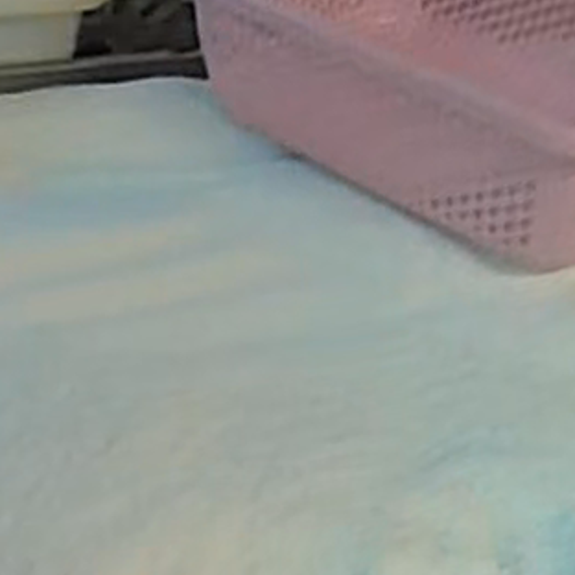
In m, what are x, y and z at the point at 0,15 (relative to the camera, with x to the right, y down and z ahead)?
(-0.147, -0.140, 0.719)

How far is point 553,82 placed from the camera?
2.502 feet

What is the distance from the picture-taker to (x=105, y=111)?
0.729 metres

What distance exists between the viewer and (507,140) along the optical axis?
0.610 m

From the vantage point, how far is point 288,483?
580 mm

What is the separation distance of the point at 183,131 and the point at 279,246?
3.81 inches

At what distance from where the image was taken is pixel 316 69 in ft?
2.127

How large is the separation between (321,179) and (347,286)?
0.068 metres

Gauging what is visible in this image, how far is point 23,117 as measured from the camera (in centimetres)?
72.7

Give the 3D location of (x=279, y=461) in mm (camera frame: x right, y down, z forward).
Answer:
(-3, 72, 586)

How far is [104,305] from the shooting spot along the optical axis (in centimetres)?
62.7

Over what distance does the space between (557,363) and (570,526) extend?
3.31 inches

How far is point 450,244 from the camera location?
0.669 meters

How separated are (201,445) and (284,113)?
18.2cm

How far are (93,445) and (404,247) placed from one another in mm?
179

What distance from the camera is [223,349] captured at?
62.4cm

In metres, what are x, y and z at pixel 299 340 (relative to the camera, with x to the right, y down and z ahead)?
(0.006, 0.023, 0.630)

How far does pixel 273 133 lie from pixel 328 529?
21.8 centimetres
